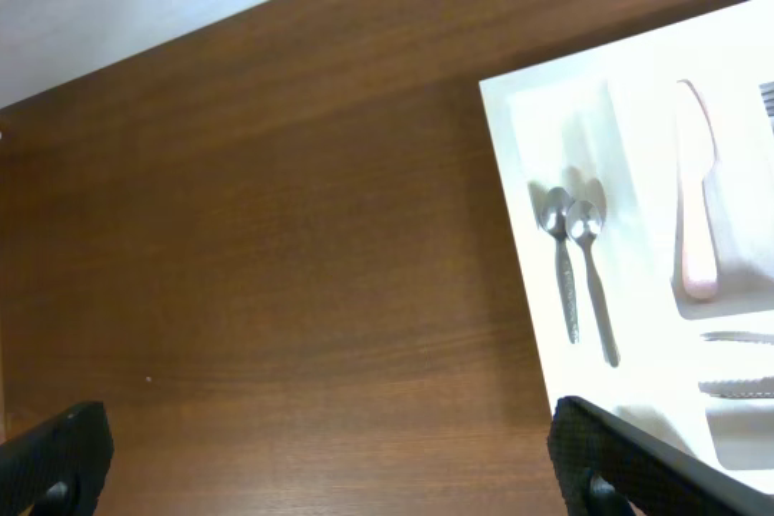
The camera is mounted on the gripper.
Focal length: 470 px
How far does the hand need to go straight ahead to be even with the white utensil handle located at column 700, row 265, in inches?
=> around 10.1 in
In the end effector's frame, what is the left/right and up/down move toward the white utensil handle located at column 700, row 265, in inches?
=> 11.5 in to the right; 3.7 in down
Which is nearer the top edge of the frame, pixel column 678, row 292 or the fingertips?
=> pixel column 678, row 292
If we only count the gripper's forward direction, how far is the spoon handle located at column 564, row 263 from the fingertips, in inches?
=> around 11.3 in
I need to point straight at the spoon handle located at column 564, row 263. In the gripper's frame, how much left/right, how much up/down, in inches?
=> 7.8 in to the right; 4.2 in down
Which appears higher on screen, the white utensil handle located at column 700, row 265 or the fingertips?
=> the white utensil handle located at column 700, row 265
